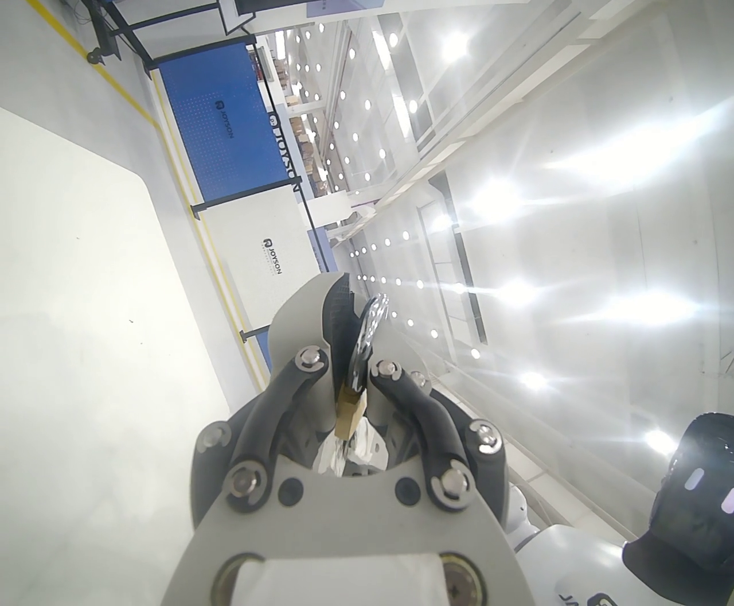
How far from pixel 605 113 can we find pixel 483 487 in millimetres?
4200

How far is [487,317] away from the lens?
16.864ft

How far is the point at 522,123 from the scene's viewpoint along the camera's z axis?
3.474 meters

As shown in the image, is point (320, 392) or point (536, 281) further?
point (536, 281)

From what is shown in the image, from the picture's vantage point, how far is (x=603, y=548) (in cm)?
35.0

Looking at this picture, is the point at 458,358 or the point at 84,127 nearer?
the point at 84,127

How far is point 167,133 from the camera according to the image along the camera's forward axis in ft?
8.754

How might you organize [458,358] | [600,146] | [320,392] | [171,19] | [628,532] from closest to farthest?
[320,392], [171,19], [600,146], [628,532], [458,358]

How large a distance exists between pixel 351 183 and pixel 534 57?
179.88 inches

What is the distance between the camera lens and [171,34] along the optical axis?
2.262 m

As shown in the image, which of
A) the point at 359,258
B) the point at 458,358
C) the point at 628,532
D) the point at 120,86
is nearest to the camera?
the point at 120,86

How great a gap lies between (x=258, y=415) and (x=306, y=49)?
7.427m

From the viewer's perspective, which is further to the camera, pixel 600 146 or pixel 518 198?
pixel 518 198

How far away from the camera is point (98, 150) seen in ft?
4.906

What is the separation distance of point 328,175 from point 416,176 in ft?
8.695

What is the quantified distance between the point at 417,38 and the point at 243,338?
4.975 meters

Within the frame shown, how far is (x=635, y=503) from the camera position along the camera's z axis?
11.651 ft

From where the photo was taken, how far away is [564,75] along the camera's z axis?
9.281 ft

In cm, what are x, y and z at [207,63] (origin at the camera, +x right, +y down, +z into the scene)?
(-152.9, -245.4, 263.8)

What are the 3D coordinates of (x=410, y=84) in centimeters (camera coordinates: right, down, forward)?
(89.8, -365.5, 443.7)

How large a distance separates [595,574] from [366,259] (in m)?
7.467

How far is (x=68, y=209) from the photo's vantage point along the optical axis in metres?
0.335

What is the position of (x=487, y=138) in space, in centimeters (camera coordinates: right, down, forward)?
(194.7, -245.4, 398.0)
